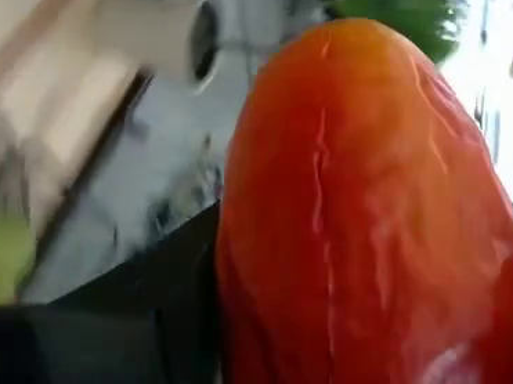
How long is a straight line from the fingertips to the mango?
=> roughly 3.9 centimetres
